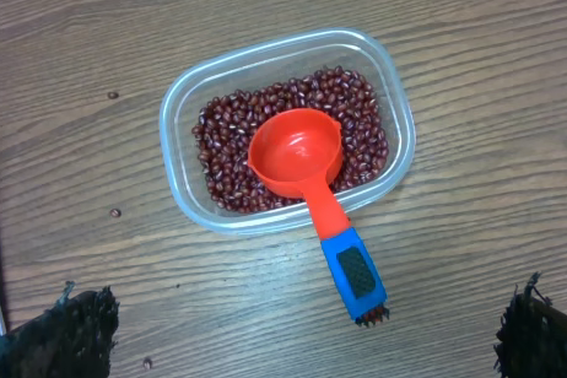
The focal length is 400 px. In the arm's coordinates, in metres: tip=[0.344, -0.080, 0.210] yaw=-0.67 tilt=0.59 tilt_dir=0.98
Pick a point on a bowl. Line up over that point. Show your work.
Bowl: at (274, 60)
Where the gripper would land: (325, 268)
Error right in the image: about -0.036 m
Error up in the image: about 0.134 m
Image right, in the arm's axes = (cos(yaw), sin(yaw)) = (cos(-0.67), sin(-0.67)) = (0.784, -0.621)
Image up, in the arm's axes = (-sin(yaw), cos(yaw)) = (0.621, 0.784)
Move = error right * image right + error up * image up = -0.036 * (0.784, -0.621) + 0.134 * (0.621, 0.784) = (0.055, 0.127) m
Goal = tip + move = (0.344, -0.080) + (0.055, 0.127) = (0.399, 0.047) m
Distance to move = sqrt(0.055^2 + 0.127^2) = 0.138 m
Lined up before moving (within 0.02 m)? 0.138 >= 0.02, so no
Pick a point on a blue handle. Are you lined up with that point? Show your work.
Blue handle: at (358, 281)
Where the gripper would land: (325, 268)
Error right in the image: about 0.017 m
Error up in the image: about -0.006 m
Image right, in the arm's axes = (cos(yaw), sin(yaw)) = (cos(-0.67), sin(-0.67)) = (0.784, -0.621)
Image up, in the arm's axes = (-sin(yaw), cos(yaw)) = (0.621, 0.784)
Move = error right * image right + error up * image up = 0.017 * (0.784, -0.621) + (-0.006) * (0.621, 0.784) = (0.010, -0.015) m
Goal = tip + move = (0.344, -0.080) + (0.010, -0.015) = (0.354, -0.095) m
Distance to move = sqrt(0.010^2 + (-0.015)^2) = 0.018 m
Lined up (within 0.02 m)? 0.018 < 0.02, so yes
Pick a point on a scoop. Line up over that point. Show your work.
Scoop: at (296, 155)
Where the gripper would land: (325, 268)
Error right in the image: about -0.023 m
Error up in the image: about 0.075 m
Image right, in the arm's axes = (cos(yaw), sin(yaw)) = (cos(-0.67), sin(-0.67)) = (0.784, -0.621)
Image up, in the arm's axes = (-sin(yaw), cos(yaw)) = (0.621, 0.784)
Move = error right * image right + error up * image up = -0.023 * (0.784, -0.621) + 0.075 * (0.621, 0.784) = (0.029, 0.073) m
Goal = tip + move = (0.344, -0.080) + (0.029, 0.073) = (0.373, -0.007) m
Distance to move = sqrt(0.029^2 + 0.073^2) = 0.079 m
Lined up before moving (within 0.02 m)? 0.079 >= 0.02, so no
